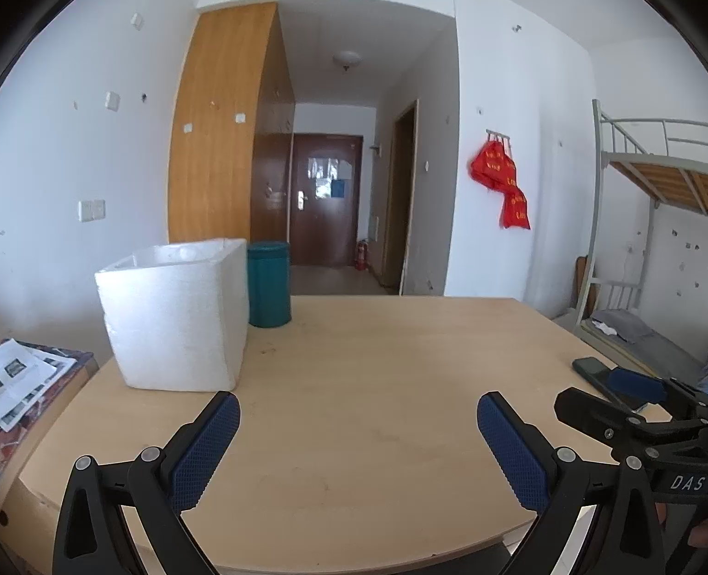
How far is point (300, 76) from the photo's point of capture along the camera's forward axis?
2.585 meters

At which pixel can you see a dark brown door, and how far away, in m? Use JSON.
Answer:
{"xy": [326, 200], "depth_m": 3.986}

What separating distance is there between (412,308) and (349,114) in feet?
13.180

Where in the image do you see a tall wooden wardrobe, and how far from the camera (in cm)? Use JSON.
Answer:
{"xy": [227, 124], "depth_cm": 141.8}

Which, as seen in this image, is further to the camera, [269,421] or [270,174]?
[270,174]

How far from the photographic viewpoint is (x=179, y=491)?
0.053 meters

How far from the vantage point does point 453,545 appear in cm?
13.3

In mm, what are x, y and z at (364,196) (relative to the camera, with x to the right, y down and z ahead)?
(150, -1352, 4046)

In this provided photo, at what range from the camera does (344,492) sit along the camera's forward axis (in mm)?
188

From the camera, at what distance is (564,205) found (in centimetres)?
175.1

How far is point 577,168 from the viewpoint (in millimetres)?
1675

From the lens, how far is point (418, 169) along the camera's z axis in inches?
87.97

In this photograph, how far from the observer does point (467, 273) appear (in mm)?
1801

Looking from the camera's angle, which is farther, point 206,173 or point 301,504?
point 206,173

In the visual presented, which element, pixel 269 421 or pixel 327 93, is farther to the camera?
pixel 327 93

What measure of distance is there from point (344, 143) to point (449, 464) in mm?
4229

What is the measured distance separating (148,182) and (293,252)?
2926 millimetres

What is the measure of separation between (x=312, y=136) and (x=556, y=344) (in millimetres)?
4089

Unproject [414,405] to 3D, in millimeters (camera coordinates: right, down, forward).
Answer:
(71, 136, 305)

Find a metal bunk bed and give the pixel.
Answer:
(651, 175)
